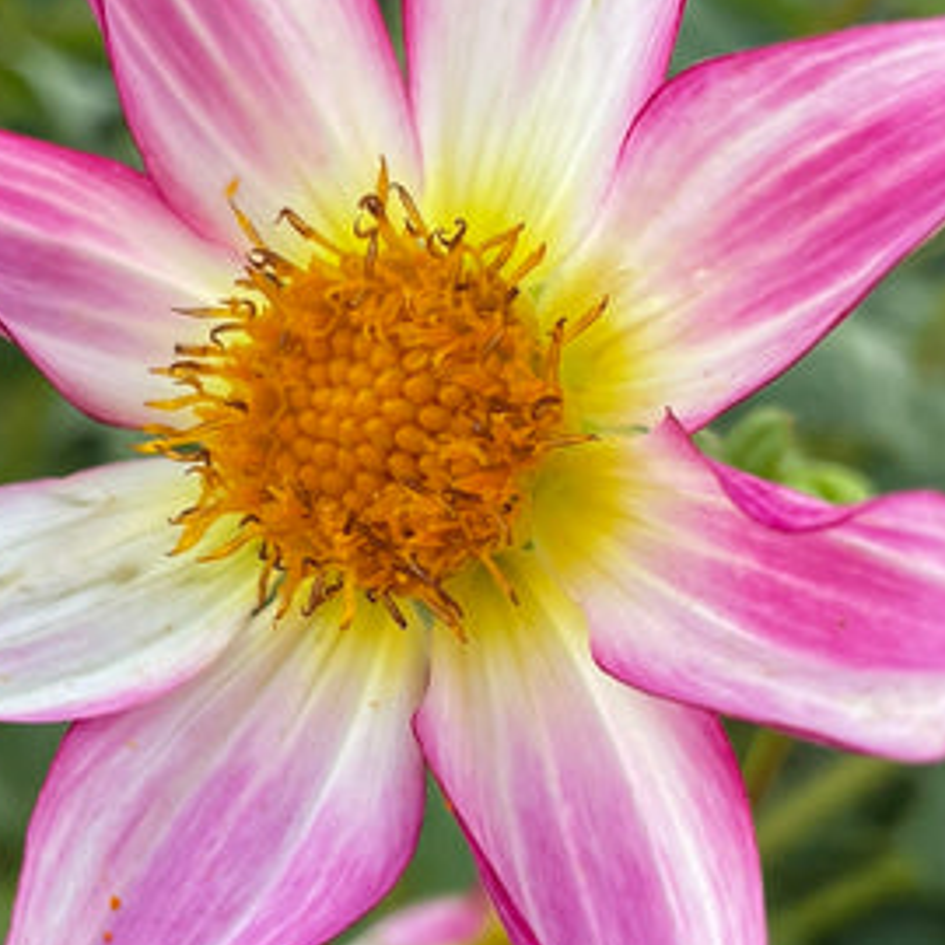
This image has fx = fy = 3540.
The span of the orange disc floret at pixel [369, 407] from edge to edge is 2.2 centimetres.
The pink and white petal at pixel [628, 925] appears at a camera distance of 19.0 centimetres.
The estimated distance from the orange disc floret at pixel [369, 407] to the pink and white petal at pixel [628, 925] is 3.8 centimetres.
